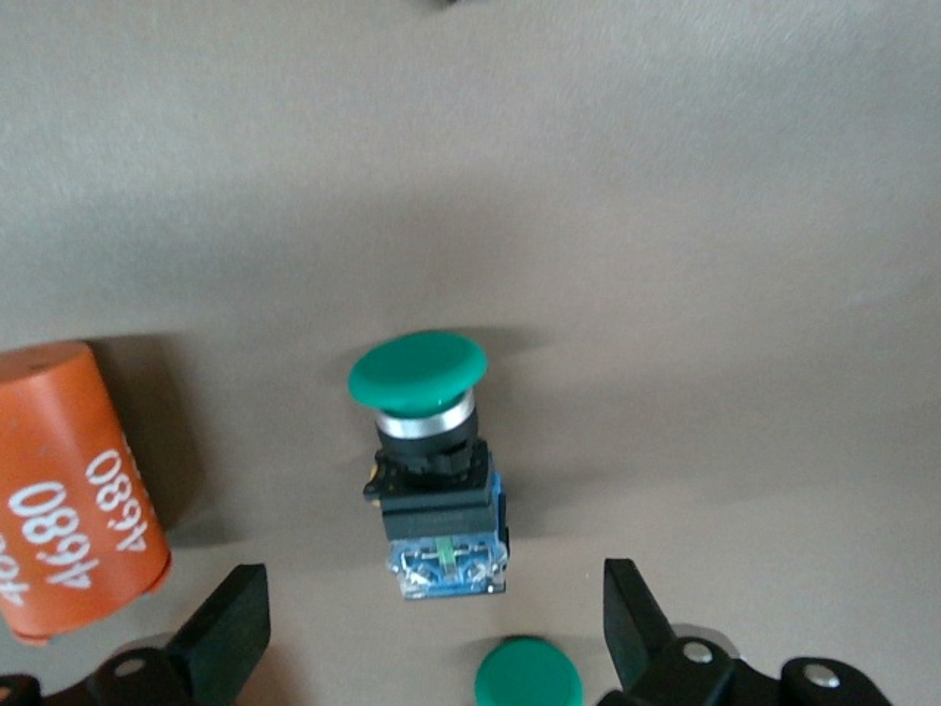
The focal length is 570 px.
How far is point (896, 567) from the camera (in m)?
0.201
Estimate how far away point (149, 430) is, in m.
0.189
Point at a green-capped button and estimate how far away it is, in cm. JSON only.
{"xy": [413, 375], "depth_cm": 15.3}
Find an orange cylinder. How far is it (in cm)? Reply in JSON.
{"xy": [83, 544], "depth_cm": 16.3}
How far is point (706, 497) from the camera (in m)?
0.193
